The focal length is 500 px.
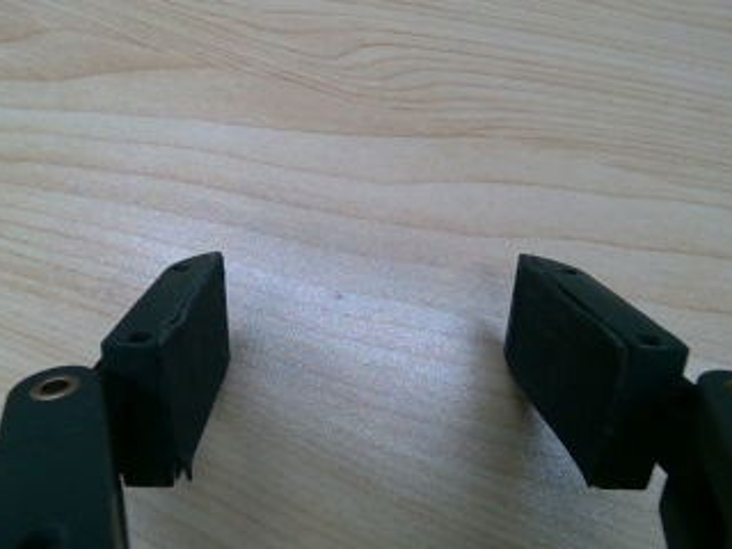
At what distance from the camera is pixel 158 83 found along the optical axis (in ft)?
0.47

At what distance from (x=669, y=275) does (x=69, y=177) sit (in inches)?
5.89

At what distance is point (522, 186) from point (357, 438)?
0.08 m

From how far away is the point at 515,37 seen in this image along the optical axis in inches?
6.36

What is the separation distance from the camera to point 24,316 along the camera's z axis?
4.09 inches

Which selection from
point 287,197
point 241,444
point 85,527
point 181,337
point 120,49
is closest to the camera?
point 85,527

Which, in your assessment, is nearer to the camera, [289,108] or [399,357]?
[399,357]

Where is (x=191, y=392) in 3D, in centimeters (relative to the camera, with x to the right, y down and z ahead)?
(-2.5, 1.7, 7.0)

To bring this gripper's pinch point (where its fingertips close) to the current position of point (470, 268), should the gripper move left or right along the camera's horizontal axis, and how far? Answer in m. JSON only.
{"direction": "right", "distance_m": 0.024}

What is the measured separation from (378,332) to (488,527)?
0.04 m

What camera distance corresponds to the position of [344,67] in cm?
15.0

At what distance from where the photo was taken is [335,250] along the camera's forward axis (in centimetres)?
11.8

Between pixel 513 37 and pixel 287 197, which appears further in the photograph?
pixel 513 37

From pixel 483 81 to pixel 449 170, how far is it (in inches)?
1.48

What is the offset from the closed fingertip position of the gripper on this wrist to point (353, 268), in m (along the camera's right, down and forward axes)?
(-0.003, -0.008, 0.003)

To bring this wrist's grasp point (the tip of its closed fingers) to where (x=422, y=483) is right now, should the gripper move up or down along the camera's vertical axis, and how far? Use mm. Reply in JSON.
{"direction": "down", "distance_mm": 33}

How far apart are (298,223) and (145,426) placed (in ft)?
0.22

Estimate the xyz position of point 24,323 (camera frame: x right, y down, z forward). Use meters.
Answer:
(-0.075, 0.011, 0.103)

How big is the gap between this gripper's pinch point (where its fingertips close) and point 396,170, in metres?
0.04

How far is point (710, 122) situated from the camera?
148 mm

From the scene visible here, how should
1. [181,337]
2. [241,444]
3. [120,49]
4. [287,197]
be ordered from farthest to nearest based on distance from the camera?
[120,49]
[287,197]
[241,444]
[181,337]

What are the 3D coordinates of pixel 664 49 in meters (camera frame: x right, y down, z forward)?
(0.094, -0.071, 0.163)

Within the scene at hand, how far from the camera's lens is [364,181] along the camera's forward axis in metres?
0.13

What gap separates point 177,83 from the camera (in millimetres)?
142

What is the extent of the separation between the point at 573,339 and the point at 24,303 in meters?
0.11

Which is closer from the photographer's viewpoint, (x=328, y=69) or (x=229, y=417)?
(x=229, y=417)

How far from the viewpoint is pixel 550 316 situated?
81 mm
